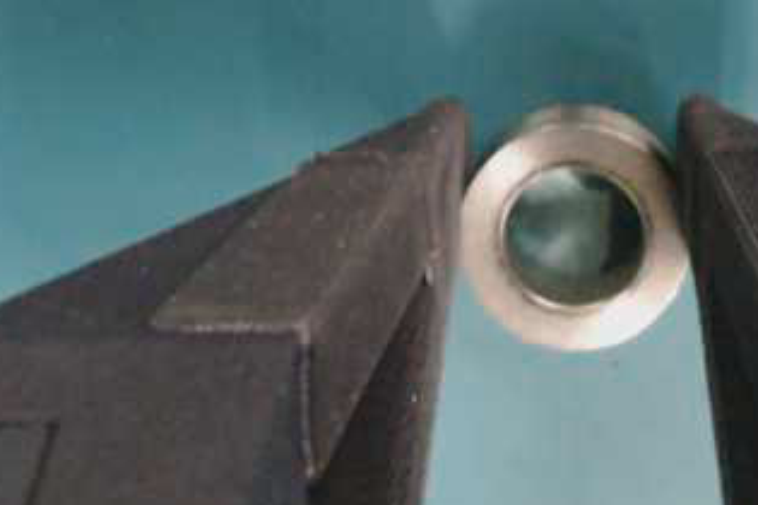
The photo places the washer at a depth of 6.2 in.
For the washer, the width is 0.9 in.
